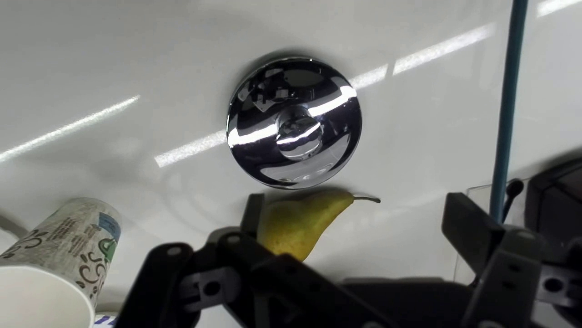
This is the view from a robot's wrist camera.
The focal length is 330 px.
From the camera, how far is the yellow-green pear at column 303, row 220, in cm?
31.8 centimetres.

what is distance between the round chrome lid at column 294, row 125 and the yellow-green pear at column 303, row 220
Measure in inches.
3.6 inches.

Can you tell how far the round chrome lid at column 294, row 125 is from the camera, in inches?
12.1 inches.

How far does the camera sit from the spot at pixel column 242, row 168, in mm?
324 millimetres.

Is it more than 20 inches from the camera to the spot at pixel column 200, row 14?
No.

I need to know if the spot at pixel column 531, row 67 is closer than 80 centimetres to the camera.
Yes.

